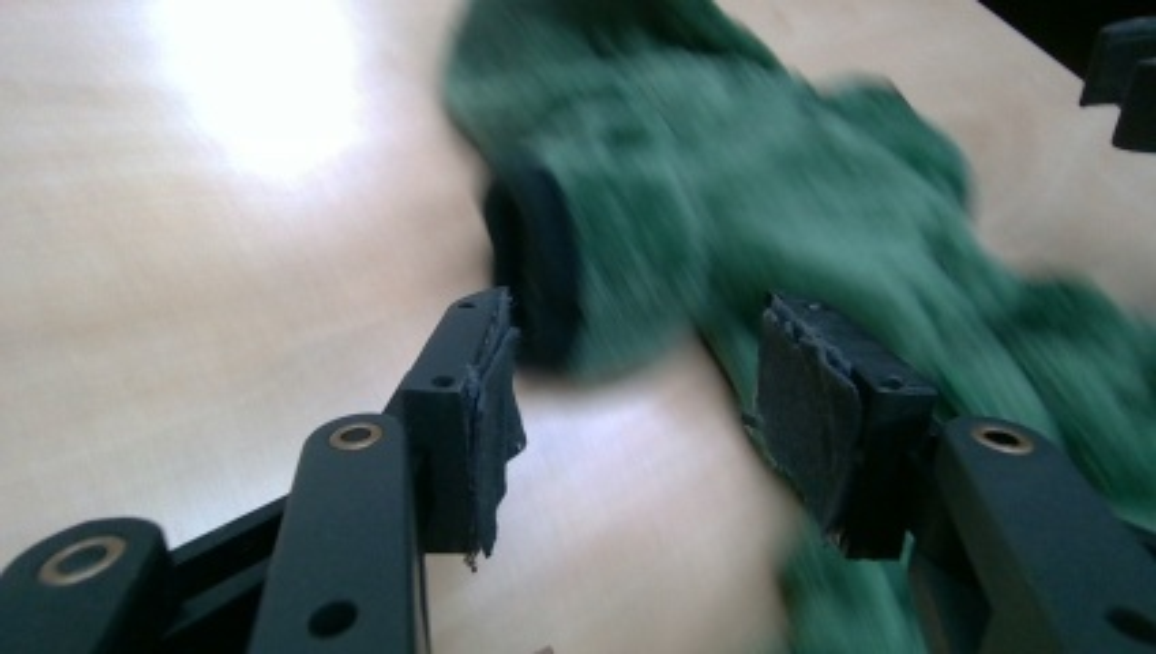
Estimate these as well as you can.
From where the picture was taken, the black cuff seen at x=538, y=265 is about 13.4 cm away.
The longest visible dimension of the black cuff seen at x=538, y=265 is 5.1 cm.
